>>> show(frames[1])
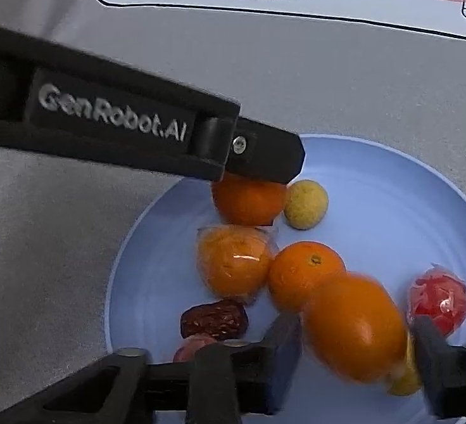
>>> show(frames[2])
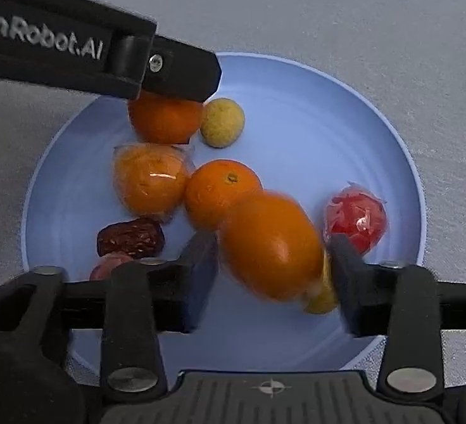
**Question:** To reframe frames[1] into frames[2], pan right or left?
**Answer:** right

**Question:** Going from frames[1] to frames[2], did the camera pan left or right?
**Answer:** right

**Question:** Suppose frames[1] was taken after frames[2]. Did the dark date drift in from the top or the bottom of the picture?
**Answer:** the top

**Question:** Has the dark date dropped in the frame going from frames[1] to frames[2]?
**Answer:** no

